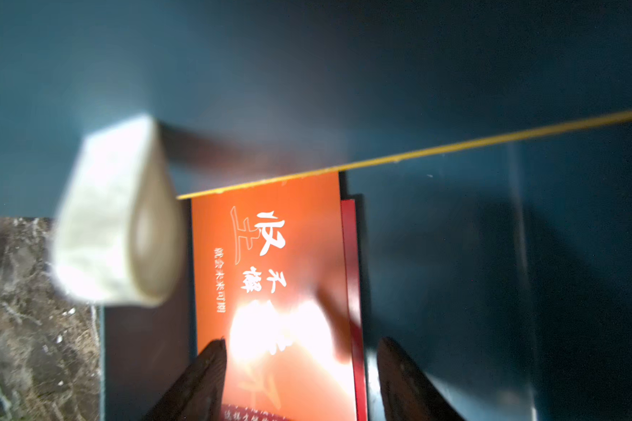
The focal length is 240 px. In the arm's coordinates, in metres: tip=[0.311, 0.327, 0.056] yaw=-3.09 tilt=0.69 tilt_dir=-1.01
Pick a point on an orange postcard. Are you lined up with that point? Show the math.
Orange postcard: pixel (269, 248)
Going straight down, the gripper lands at: (324, 321)
Offset right in the image ≈ -0.032 m
Offset up in the image ≈ 0.036 m
Image right, in the arm's axes = (cos(yaw), sin(yaw)) = (cos(-3.09), sin(-3.09)) = (-0.999, -0.052)
Image up, in the arm's axes = (-sin(yaw), cos(yaw)) = (0.052, -0.999)
Move = offset right × image right + offset up × image up = -0.032 × (-0.999, -0.052) + 0.036 × (0.052, -0.999) = (0.034, -0.034) m
Goal = tip + move = (0.311, 0.327) + (0.034, -0.034) = (0.345, 0.293) m
Distance to move = √(0.034² + (-0.034)²) = 0.048 m
Lined up (within 0.02 m)? 0.048 ≥ 0.02, so no
